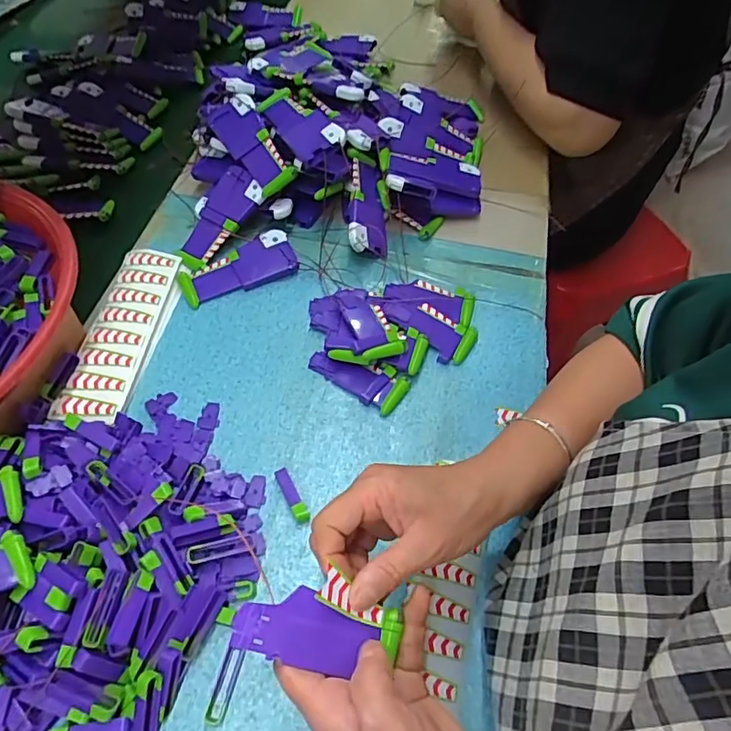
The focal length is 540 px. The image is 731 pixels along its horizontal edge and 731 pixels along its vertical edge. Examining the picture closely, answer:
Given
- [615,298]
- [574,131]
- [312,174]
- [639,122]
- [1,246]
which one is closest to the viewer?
[1,246]

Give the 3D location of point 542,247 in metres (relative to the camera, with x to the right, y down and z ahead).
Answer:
(0.199, -0.133, 0.609)

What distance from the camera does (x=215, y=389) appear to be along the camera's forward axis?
483 millimetres

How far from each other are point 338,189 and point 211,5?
55.5 cm

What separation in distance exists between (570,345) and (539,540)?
2.569 ft

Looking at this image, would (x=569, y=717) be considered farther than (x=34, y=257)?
No

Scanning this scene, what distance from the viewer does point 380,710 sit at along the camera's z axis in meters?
0.252

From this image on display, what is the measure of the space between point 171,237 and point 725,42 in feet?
2.413

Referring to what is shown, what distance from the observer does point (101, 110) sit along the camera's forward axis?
2.251 ft

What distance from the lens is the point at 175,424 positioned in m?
0.456

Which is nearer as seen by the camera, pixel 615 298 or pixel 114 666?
pixel 114 666

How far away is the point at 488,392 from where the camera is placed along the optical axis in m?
0.499

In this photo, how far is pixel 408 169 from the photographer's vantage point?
1.960ft

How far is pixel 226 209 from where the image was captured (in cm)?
56.3

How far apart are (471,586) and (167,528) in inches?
8.81

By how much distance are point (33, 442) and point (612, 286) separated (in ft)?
3.060

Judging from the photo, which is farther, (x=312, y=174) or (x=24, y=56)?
(x=24, y=56)

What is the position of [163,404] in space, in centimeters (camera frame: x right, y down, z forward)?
(-17.5, 3.4, 46.9)

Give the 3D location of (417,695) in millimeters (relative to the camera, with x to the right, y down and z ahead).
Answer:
(29, 182, 298)

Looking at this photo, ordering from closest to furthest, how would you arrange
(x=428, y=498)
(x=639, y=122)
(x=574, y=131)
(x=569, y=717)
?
(x=569, y=717) < (x=428, y=498) < (x=574, y=131) < (x=639, y=122)

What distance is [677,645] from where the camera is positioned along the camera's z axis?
19.4cm

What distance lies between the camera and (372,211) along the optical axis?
582mm

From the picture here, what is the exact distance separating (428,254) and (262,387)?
0.241 m
